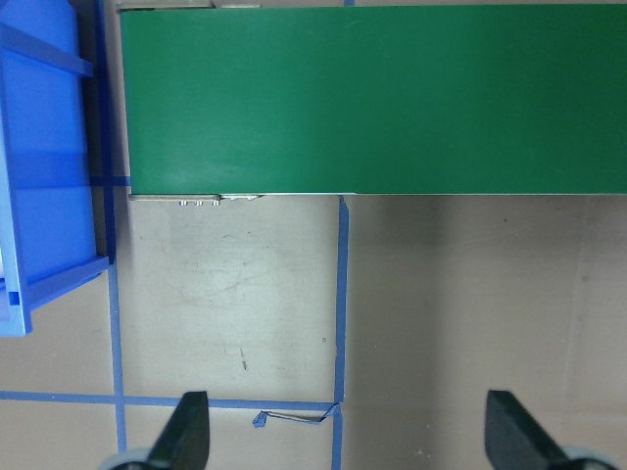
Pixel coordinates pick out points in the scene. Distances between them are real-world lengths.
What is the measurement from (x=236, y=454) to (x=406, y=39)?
0.453 metres

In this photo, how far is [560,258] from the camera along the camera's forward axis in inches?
18.04

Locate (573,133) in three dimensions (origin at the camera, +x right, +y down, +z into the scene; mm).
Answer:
(213, -85, 374)

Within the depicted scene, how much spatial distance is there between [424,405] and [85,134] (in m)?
0.448

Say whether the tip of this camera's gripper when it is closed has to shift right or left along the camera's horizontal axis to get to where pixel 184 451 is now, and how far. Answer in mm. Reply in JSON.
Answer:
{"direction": "left", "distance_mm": 47}

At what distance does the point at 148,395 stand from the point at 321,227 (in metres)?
0.265

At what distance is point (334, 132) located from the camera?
14.95 inches

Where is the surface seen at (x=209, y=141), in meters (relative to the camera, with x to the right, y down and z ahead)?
(-0.090, -0.081, 0.383)

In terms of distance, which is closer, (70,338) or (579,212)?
(579,212)

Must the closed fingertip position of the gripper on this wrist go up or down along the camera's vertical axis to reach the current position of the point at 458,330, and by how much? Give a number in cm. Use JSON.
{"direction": "down", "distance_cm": 4.0}

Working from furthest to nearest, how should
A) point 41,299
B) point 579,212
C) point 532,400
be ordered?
1. point 532,400
2. point 579,212
3. point 41,299

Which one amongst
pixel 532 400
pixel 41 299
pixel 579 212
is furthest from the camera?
pixel 532 400

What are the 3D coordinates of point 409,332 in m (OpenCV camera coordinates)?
(0.098, 0.100, 0.475)

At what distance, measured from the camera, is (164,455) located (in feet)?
0.360

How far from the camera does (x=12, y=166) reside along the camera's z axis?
1.081 ft

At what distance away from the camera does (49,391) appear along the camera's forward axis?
0.499 metres

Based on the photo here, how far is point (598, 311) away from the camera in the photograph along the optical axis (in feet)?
1.527

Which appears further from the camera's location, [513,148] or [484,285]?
[484,285]

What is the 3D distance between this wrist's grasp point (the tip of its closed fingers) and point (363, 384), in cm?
34.2

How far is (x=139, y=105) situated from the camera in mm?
380

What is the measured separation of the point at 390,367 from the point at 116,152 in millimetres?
359

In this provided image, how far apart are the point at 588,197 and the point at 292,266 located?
0.992 ft

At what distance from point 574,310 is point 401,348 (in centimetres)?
18.1

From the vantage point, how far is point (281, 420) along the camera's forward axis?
0.495 metres

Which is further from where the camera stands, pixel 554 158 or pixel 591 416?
pixel 591 416

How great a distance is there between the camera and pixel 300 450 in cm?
49.9

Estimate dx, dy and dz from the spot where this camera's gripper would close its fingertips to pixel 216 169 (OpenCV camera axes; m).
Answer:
(-0.097, -0.115, 0.226)
